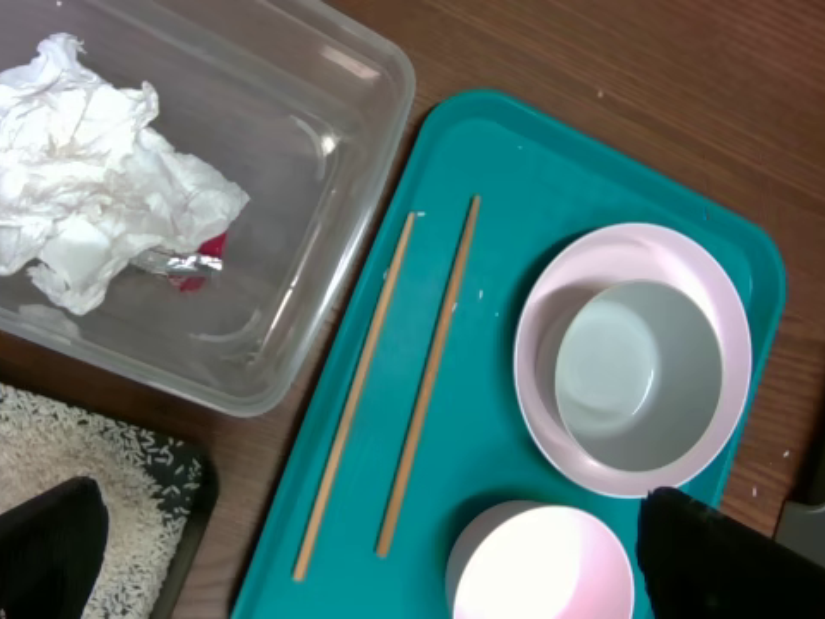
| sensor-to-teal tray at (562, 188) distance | 389 millimetres |
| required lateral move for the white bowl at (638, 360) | right |
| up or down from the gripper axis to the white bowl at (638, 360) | down |
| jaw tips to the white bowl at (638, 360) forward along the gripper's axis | 268 millimetres |
